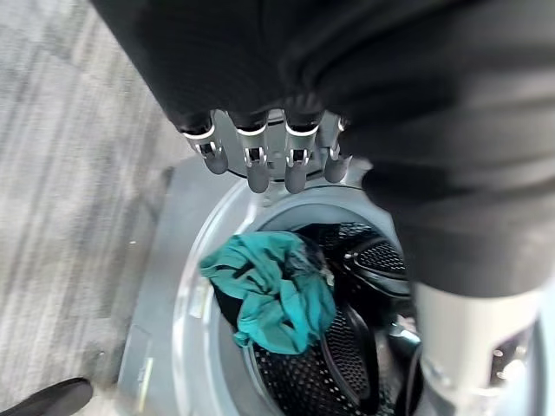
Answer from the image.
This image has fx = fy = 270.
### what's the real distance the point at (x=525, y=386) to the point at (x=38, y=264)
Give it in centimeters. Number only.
63.2

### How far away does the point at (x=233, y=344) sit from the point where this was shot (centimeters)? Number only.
40.0

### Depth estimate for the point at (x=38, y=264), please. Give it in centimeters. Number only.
44.4

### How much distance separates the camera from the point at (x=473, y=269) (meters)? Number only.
0.064

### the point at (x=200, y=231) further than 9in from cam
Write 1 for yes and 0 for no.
1

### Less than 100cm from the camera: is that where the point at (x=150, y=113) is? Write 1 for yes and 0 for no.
1

